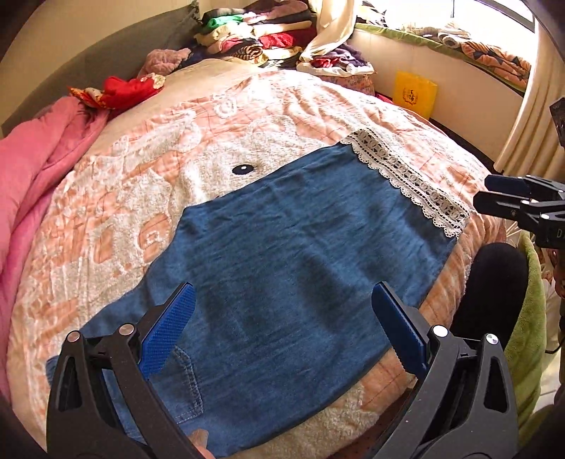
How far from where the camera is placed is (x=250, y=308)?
176 mm

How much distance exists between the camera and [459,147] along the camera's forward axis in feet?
1.058

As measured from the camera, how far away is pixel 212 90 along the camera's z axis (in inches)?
24.03

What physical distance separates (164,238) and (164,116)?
433mm

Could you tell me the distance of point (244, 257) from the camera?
0.659 ft

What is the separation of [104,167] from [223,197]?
0.369 meters

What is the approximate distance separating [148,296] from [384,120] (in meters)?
0.471

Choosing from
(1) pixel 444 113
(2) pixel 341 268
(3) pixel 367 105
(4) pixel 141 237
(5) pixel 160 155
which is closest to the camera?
(2) pixel 341 268

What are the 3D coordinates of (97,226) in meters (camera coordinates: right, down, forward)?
(-0.291, 0.003, 0.253)

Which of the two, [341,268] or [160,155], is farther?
[160,155]

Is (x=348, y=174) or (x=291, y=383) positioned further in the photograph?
(x=348, y=174)

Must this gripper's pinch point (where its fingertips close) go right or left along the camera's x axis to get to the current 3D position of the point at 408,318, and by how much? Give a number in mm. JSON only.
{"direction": "right", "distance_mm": 52}

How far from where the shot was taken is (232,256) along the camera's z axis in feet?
0.662

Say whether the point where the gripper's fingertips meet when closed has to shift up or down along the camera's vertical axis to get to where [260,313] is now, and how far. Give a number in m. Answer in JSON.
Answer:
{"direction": "down", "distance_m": 0.040}

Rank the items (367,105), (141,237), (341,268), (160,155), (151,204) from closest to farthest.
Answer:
(341,268), (141,237), (151,204), (160,155), (367,105)

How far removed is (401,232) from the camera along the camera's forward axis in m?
0.212

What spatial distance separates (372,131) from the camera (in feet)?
0.914

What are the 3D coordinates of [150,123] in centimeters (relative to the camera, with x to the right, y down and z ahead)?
(-34.8, -27.0, 45.3)

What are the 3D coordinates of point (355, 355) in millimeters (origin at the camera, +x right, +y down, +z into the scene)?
(62, 110, 152)

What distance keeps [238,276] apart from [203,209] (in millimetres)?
94

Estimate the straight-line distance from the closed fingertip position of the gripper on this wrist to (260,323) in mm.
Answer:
64

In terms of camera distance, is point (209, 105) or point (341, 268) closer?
point (341, 268)

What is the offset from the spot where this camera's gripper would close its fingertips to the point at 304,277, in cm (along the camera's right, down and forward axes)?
(2.0, 1.1, 5.7)

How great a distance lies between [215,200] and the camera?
0.246m

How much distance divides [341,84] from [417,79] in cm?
55.8

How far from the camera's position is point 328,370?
14.6 cm

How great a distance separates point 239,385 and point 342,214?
0.194 meters
